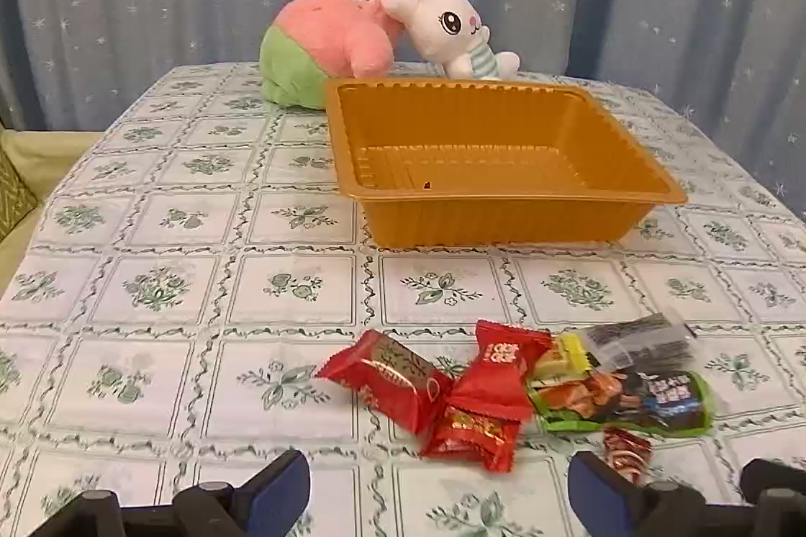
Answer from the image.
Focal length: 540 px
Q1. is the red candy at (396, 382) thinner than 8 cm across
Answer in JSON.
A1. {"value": true}

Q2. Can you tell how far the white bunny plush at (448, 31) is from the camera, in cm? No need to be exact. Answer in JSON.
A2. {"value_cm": 55}

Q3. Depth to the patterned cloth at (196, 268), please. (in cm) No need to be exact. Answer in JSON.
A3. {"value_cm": 36}

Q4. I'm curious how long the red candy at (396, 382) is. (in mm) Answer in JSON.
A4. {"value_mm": 60}

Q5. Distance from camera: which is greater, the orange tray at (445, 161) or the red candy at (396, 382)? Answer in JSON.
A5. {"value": "orange tray"}

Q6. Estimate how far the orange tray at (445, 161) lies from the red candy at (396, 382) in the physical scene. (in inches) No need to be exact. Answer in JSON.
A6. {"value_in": 12}

